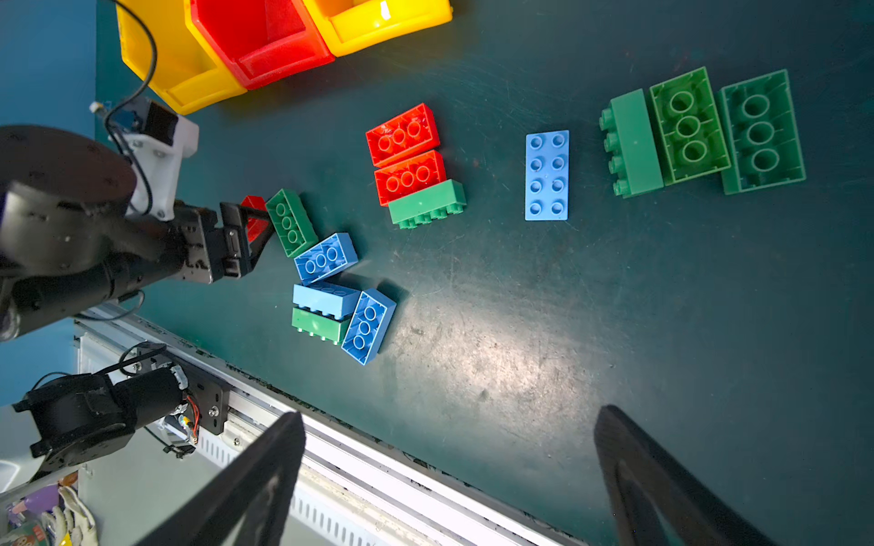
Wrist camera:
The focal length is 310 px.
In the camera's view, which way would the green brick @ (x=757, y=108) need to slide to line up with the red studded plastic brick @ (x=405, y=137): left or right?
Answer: Left.
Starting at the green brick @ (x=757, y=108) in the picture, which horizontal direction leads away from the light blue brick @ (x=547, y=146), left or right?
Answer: Right.
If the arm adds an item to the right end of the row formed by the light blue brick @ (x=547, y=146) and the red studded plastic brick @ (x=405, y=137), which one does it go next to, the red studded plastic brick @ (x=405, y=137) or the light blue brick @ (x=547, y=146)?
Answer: The light blue brick.
